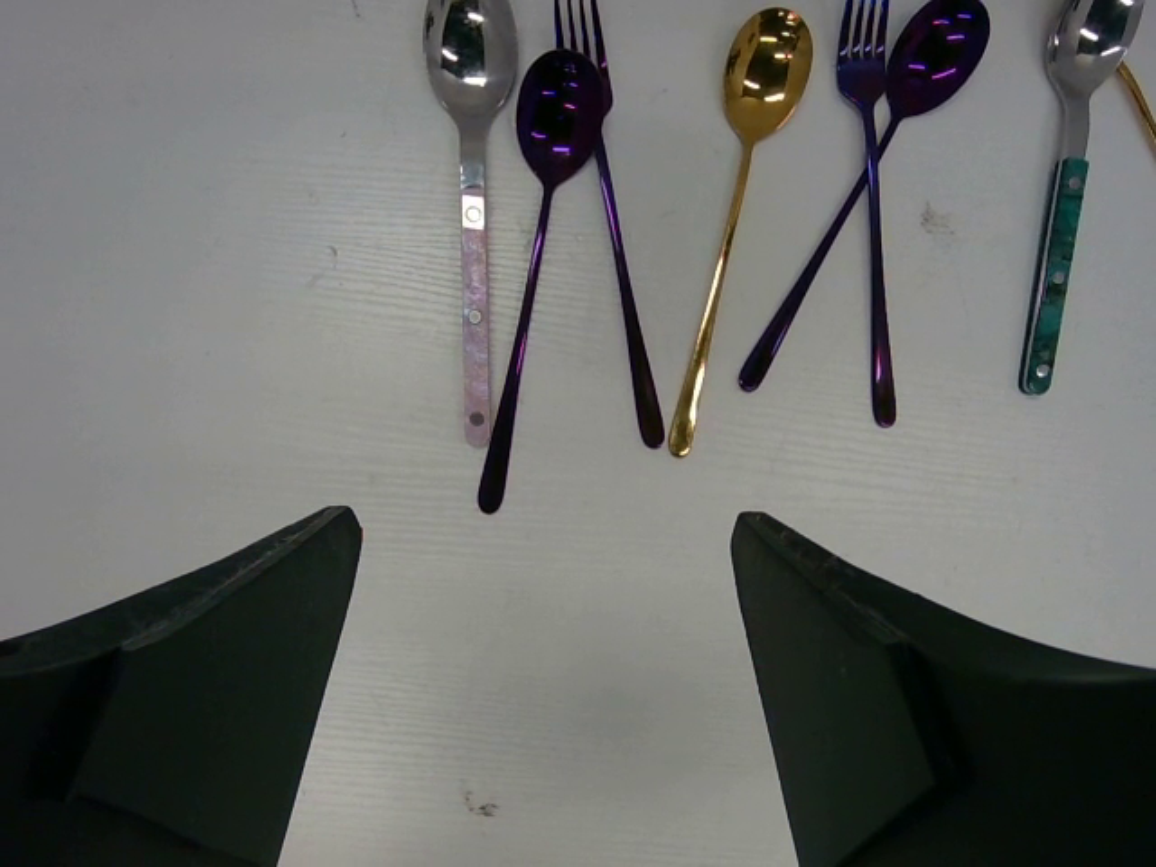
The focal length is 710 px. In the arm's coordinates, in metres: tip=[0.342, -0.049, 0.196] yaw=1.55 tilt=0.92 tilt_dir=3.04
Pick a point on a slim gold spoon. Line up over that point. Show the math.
Slim gold spoon: at (759, 93)
Going straight down, the gripper lands at: (517, 494)
Error right in the picture ≈ 0.106 m
Error up in the picture ≈ 0.182 m
Picture right, in the arm's axes = (cos(yaw), sin(yaw)) = (cos(1.55), sin(1.55)) = (0.021, 1.000)
Picture up, in the arm's axes = (-sin(yaw), cos(yaw)) = (-1.000, 0.021)
Move = error right · picture right + error up · picture up = 0.106 · (0.021, 1.000) + 0.182 · (-1.000, 0.021) = (-0.180, 0.110) m
New position = tip + move = (0.342, -0.049) + (-0.180, 0.110) = (0.162, 0.061) m
Length of the move = √((-0.180)² + 0.110²) = 0.211 m
Lined up to begin with (within 0.02 m)? 0.211 ≥ 0.02, so no
